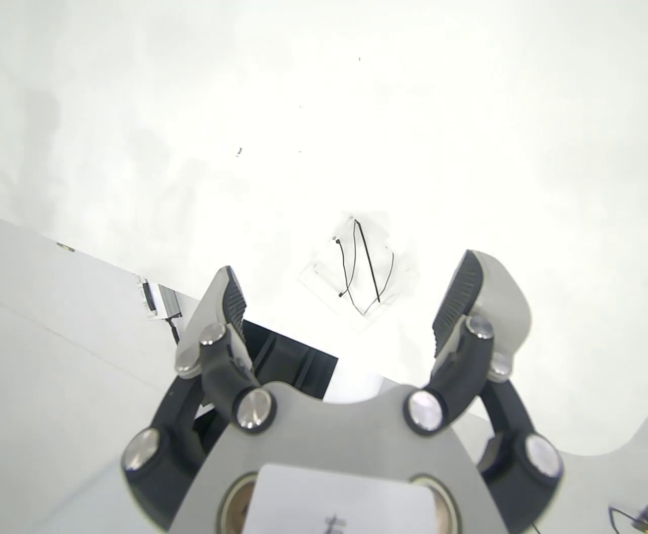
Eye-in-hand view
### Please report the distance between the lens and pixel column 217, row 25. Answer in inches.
10.1 in from the camera.

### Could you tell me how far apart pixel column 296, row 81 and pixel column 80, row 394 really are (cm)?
approx 225.8 cm

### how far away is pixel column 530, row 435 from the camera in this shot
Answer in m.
Estimated at 0.063 m.

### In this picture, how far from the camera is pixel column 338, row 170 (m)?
Close to 0.258 m.

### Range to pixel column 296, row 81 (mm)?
250 mm from the camera.

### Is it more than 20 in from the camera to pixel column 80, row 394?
Yes

